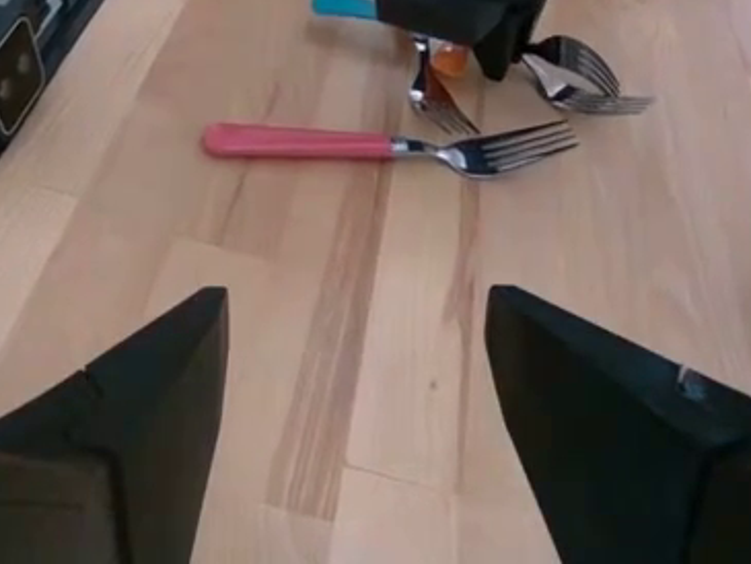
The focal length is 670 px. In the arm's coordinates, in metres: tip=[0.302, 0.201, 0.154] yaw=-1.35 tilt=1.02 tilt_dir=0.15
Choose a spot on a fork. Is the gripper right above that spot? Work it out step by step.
Fork: pixel (482, 155)
Going straight down, the gripper lands at: (270, 525)
Error right in the picture ≈ 0.110 m
Error up in the picture ≈ 0.187 m
Picture right, in the arm's axes = (cos(yaw), sin(yaw)) = (cos(-1.35), sin(-1.35)) = (0.219, -0.976)
Picture up, in the arm's axes = (-sin(yaw), cos(yaw)) = (0.976, 0.219)
Move = error right × picture right + error up × picture up = 0.110 × (0.219, -0.976) + 0.187 × (0.976, 0.219) = (0.207, -0.066) m
Goal = tip + move = (0.302, 0.201) + (0.207, -0.066) = (0.509, 0.135) m
Length of the move = √(0.207² + (-0.066)²) = 0.217 m
Lined up (within 0.02 m)? 0.217 ≥ 0.02, so no
